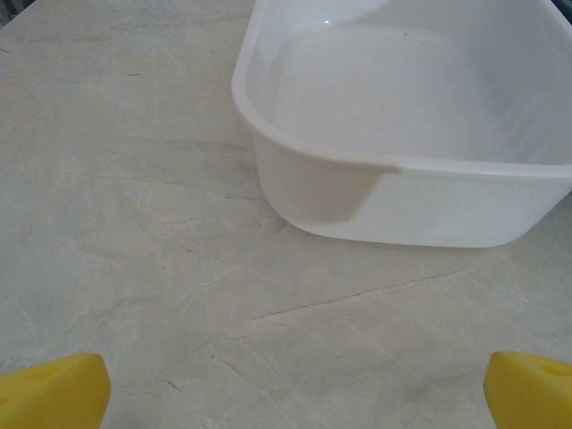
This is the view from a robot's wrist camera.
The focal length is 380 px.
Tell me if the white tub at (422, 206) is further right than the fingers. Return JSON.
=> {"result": true}
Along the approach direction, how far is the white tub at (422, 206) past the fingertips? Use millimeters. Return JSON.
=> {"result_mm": 73}
